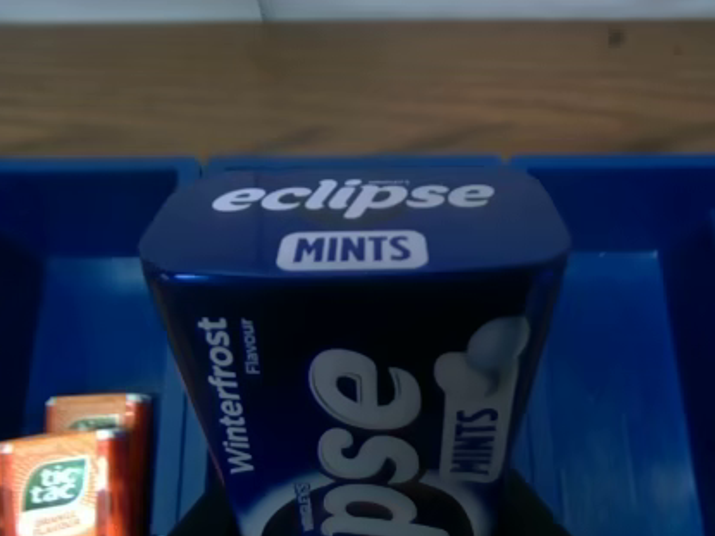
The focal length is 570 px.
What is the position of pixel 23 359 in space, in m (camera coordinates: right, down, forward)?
(-0.136, 0.037, 0.234)

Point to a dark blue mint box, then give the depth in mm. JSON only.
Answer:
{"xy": [352, 386], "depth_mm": 57}

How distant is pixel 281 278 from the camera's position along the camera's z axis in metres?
0.052

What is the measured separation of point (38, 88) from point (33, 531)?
8.53 inches

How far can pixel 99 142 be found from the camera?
0.286 metres

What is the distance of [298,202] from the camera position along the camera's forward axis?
0.064 meters

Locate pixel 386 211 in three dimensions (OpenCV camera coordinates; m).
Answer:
(0.003, -0.006, 0.061)

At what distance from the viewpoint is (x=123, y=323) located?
251 mm

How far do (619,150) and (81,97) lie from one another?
27.5cm

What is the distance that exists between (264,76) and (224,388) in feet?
0.874

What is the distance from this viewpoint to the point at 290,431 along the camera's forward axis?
0.197 feet

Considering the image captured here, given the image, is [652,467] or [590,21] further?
[590,21]

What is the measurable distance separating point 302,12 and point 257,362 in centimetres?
28.4

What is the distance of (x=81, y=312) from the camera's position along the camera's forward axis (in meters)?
0.252

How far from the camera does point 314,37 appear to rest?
0.305 metres

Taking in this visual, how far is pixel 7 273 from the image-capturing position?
0.228 metres

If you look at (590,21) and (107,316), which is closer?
(107,316)
